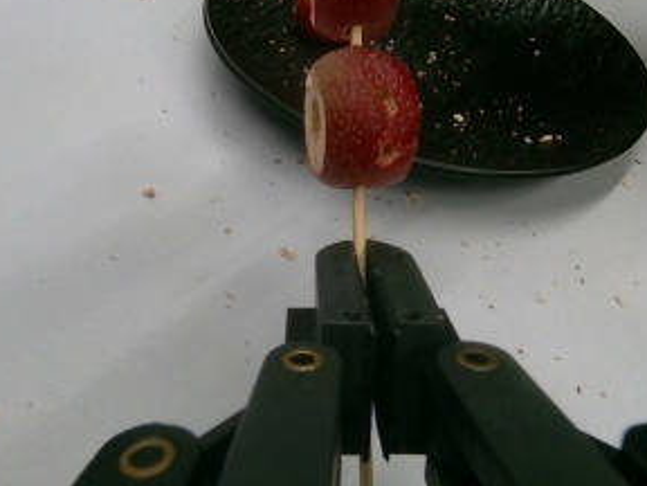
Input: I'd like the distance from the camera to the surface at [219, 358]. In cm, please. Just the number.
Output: 13.8
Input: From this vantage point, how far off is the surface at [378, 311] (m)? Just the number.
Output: 0.085
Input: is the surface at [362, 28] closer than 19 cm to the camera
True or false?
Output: true
